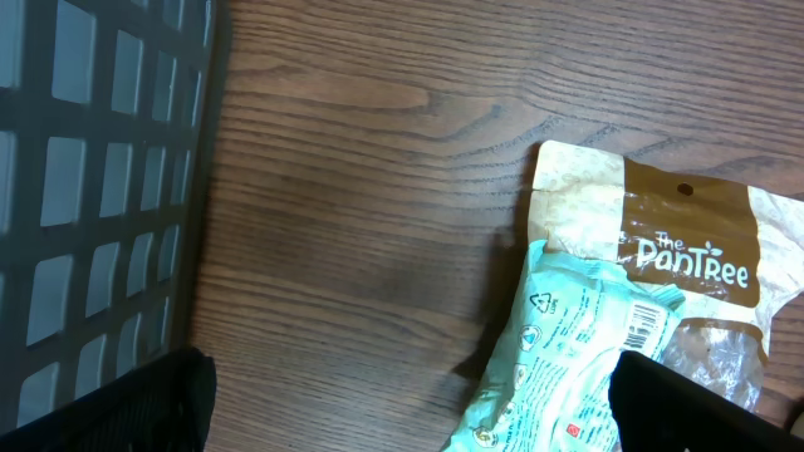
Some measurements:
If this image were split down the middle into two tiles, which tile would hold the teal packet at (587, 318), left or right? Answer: Right
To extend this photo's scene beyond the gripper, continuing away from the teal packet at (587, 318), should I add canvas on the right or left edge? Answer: Left
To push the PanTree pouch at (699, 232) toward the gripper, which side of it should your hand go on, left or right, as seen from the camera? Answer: Right
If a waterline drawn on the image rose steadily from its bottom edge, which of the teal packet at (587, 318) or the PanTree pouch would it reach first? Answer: The teal packet
